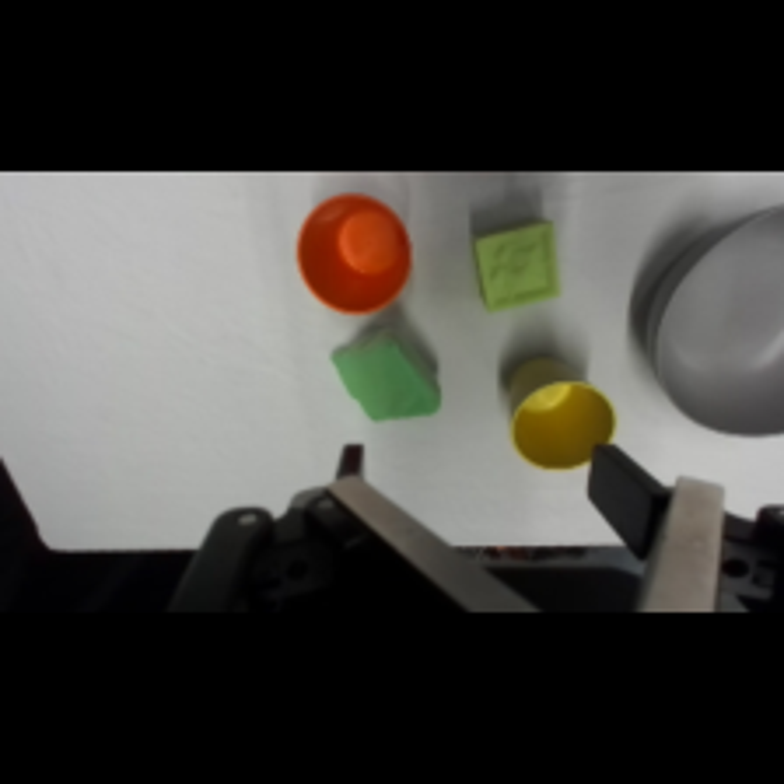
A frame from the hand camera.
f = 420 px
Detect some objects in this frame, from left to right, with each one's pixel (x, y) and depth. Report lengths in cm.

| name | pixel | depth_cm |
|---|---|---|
| orange cup | [355, 257] | 36.7 |
| green block | [379, 372] | 36.6 |
| green block | [516, 267] | 31.7 |
| yellow cup | [558, 421] | 39.3 |
| gray bowl | [715, 337] | 37.1 |

